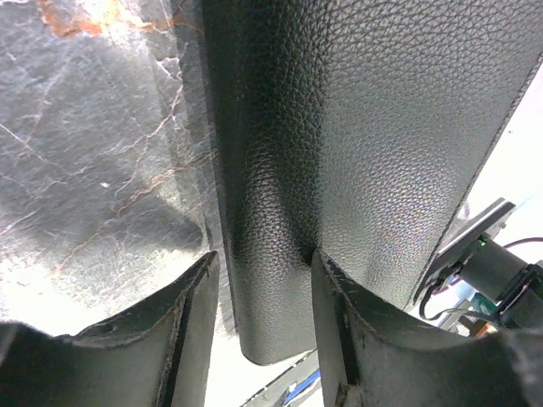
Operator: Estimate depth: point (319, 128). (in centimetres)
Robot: 11.4 centimeters
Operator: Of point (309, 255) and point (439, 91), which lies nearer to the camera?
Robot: Point (439, 91)
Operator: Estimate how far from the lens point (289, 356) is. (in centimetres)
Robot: 21.5 centimeters
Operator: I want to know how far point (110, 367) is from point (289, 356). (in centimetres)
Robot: 18.3 centimeters
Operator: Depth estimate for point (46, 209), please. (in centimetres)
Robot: 10.0 centimeters
